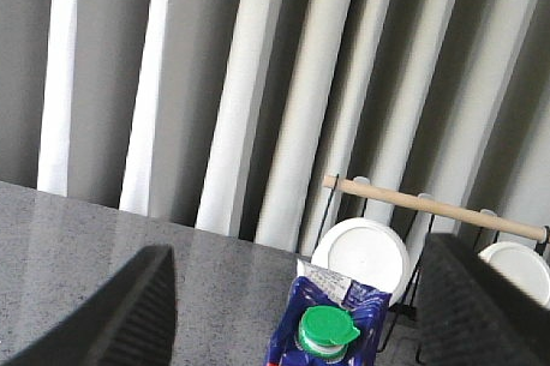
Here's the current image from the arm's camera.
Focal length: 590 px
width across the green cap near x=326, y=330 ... 3.3 centimetres
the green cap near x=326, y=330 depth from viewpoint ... 34.3 centimetres
